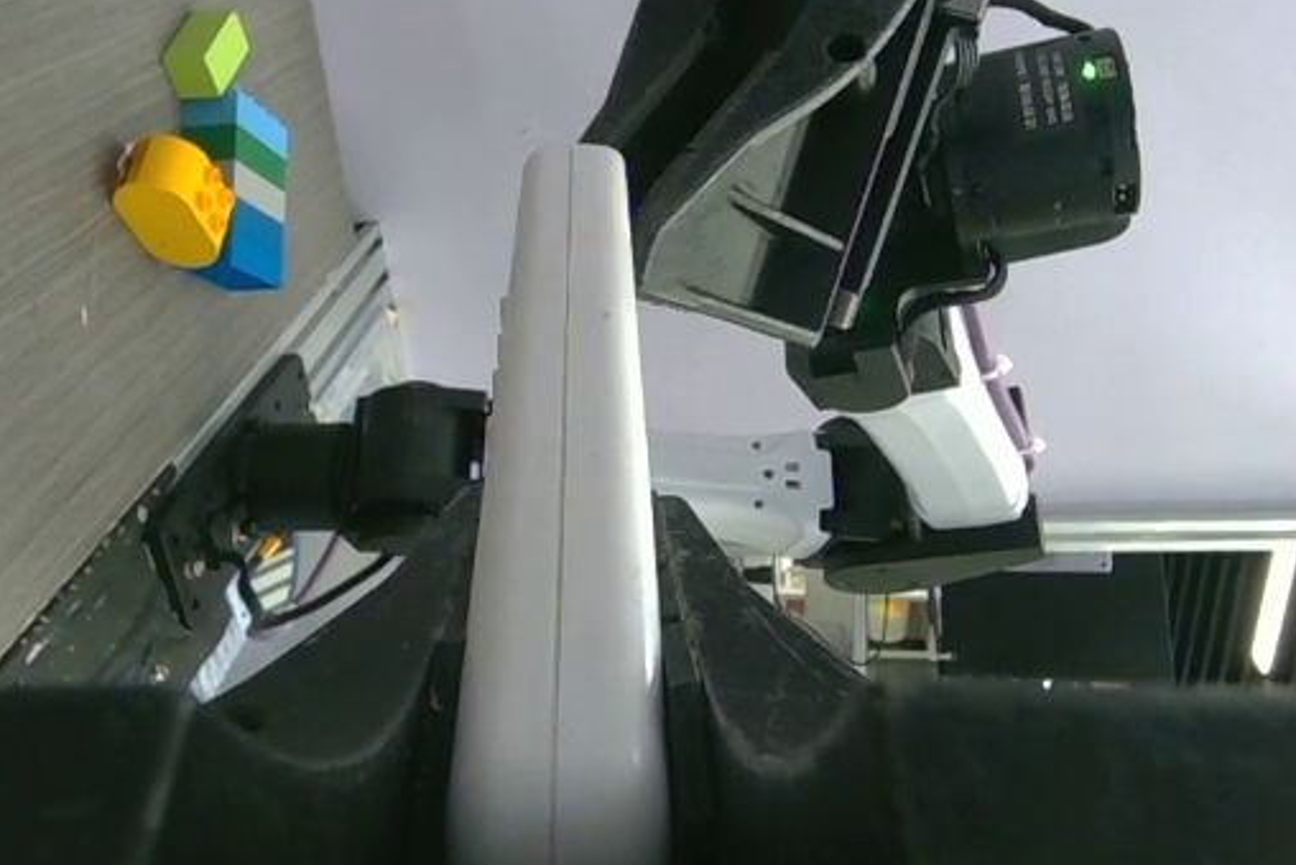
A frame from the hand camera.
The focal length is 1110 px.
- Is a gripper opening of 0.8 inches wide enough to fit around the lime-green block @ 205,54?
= No
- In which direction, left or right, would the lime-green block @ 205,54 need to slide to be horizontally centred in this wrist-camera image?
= right
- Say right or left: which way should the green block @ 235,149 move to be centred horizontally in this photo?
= right
